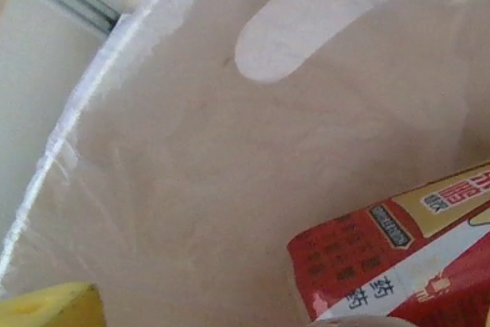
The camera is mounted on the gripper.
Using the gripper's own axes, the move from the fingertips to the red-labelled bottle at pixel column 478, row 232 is 6.0 cm right, 2.9 cm down and 6.0 cm forward.
